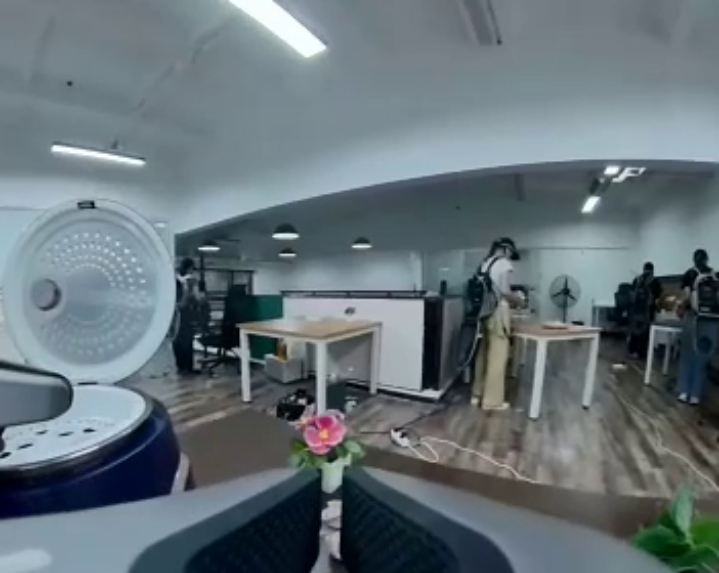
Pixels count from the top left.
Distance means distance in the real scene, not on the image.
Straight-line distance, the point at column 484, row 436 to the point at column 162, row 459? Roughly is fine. Approximately 2.3 meters.
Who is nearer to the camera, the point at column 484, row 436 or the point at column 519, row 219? The point at column 484, row 436.
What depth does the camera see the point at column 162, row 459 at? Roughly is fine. Approximately 0.2 meters.
